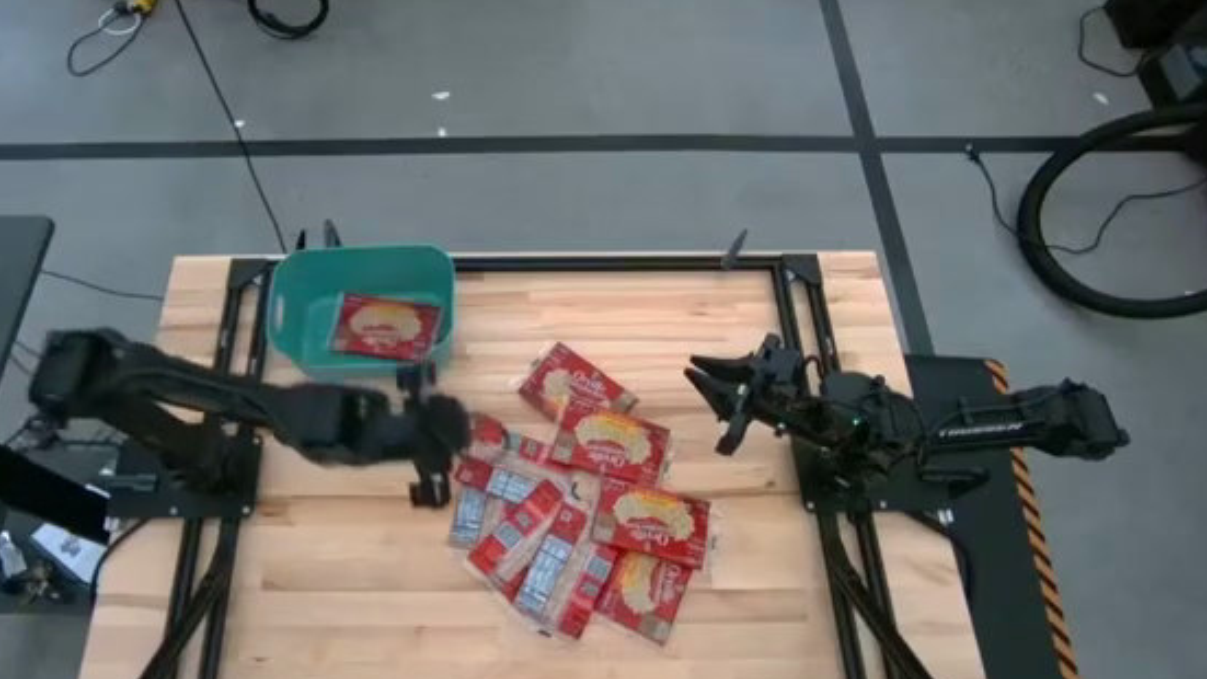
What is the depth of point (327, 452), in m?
0.721
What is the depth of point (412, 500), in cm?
87.2
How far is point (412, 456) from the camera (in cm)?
73.8
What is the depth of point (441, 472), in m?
0.867
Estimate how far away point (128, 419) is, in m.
0.754
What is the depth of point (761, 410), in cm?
87.5
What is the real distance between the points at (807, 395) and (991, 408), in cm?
20.7
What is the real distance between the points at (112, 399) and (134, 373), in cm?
4.1
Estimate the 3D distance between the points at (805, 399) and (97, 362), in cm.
79.1
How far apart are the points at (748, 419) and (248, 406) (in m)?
0.563
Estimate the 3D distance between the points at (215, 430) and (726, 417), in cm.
65.5
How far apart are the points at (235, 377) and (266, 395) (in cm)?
3.4
